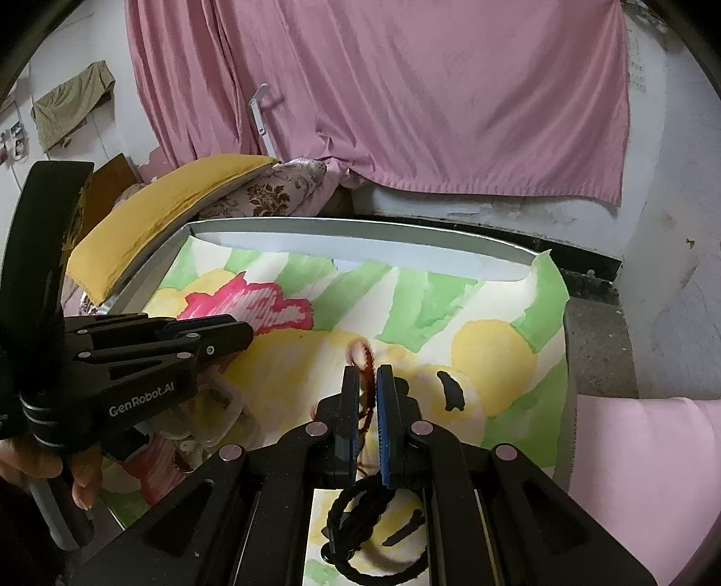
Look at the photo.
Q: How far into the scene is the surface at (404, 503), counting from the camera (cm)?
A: 10.1
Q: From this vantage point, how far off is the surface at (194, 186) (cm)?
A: 53.5
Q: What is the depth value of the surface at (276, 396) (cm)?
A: 14.9
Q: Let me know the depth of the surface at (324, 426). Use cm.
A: 8.0
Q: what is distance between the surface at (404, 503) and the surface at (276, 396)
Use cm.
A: 9.2
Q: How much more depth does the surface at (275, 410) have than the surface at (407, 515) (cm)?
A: 4.6
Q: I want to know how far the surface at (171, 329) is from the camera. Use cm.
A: 13.3
